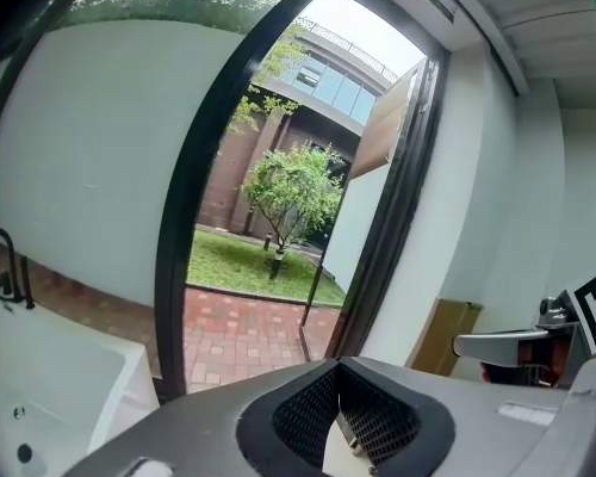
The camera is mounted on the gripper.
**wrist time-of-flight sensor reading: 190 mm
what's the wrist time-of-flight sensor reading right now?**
190 mm

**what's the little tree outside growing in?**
the little tree is growing in a patch of grass.

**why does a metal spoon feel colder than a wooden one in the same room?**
metal conducts heat away from your hand faster than wood does.

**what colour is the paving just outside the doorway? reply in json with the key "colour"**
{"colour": "red"}

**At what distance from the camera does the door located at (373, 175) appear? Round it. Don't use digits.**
One hundred eight centimetres

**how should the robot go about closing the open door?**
hold it by the handle or edge and swing it slowly, keeping the gripper clear of the frame so nothing gets pinched.

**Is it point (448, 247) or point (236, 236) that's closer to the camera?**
Point (448, 247)

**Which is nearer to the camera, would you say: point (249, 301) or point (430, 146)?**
Point (430, 146)

